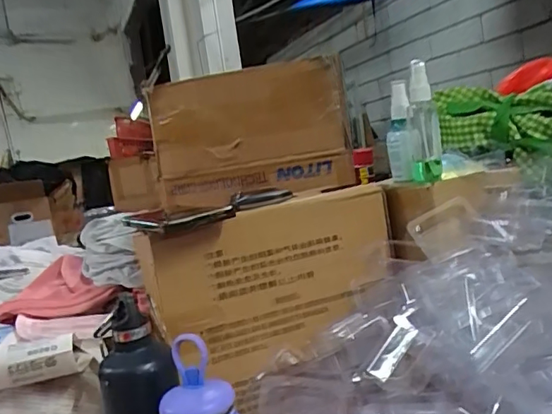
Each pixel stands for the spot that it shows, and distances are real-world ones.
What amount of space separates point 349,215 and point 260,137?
310mm

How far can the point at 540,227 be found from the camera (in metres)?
0.525

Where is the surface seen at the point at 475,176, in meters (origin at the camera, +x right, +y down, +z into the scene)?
(0.229, -0.035, 0.596)

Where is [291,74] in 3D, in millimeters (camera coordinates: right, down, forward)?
(26, -219, 859)

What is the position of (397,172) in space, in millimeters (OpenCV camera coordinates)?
(152, -44, 649)

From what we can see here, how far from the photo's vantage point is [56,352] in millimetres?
494

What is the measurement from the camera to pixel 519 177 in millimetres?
572

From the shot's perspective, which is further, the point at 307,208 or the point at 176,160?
the point at 176,160

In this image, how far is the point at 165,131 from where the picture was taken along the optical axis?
2.989ft

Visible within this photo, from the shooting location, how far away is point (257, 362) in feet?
1.924

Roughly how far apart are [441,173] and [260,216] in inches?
8.67

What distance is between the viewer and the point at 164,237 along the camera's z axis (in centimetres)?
54.0

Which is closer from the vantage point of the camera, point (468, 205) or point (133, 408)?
point (133, 408)

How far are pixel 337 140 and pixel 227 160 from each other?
0.192 m

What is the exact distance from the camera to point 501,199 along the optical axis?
22.80 inches

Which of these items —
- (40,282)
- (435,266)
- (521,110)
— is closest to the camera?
(435,266)

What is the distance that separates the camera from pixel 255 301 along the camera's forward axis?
1.922 feet

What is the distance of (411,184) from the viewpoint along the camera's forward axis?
0.625 metres

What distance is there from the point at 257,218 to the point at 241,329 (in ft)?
0.412

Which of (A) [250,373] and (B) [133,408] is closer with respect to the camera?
(B) [133,408]

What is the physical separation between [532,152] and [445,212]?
14.6 centimetres

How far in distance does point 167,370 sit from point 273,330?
5.99 inches

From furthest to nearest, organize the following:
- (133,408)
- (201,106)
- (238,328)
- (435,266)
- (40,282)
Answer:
1. (201,106)
2. (40,282)
3. (238,328)
4. (435,266)
5. (133,408)
